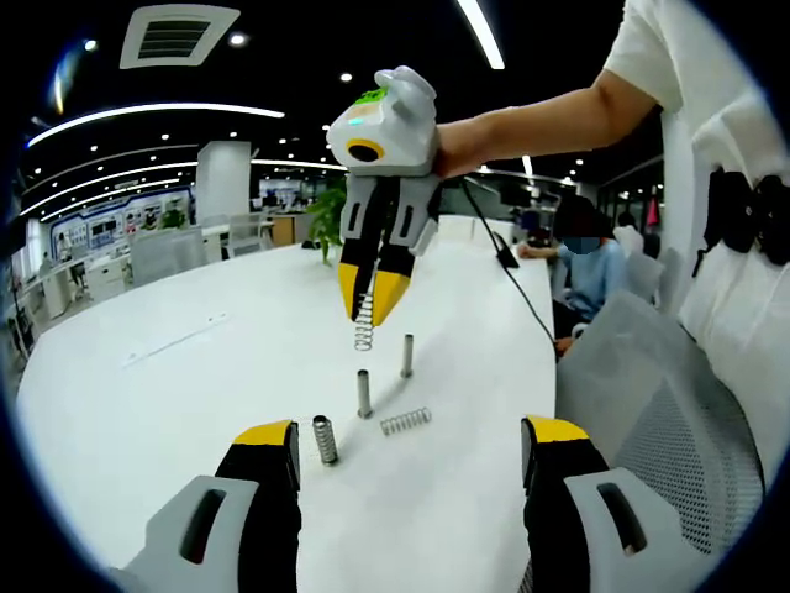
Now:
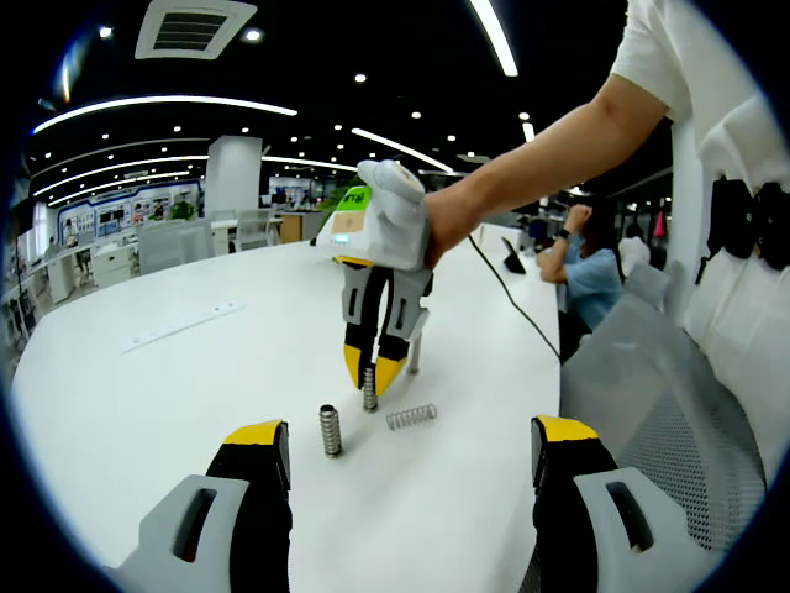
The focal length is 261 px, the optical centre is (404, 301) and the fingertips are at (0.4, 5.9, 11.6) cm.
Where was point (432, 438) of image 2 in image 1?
[427, 441]
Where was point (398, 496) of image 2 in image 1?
[394, 501]
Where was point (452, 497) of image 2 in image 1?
[447, 500]
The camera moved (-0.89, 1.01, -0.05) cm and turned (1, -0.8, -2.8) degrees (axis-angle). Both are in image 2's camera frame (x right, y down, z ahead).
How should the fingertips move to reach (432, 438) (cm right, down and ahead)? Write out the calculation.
Match in image 1: (427, 441)
Lens distortion: too large to triangulate
Depth ≈ 23.5 cm
Right of the camera ≈ 2.7 cm
Down from the camera ≈ 13.7 cm
From the fingertips = (right, down, depth) − fingertips = (2.7, 13.7, 23.5) − (0.4, 5.9, 11.6) = (2.3, 7.8, 11.9) cm
Would closing now pinch that exact spot? no
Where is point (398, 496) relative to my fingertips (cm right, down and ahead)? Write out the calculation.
Match in image 1: (394, 501)
Lens distortion: too large to triangulate
Depth ≈ 17.0 cm
Right of the camera ≈ -0.6 cm
Down from the camera ≈ 15.9 cm
From the fingertips = (right, down, depth) − fingertips = (-0.6, 15.9, 17.0) − (0.4, 5.9, 11.6) = (-1.0, 10.0, 5.4) cm
Would closing now pinch that exact spot? no
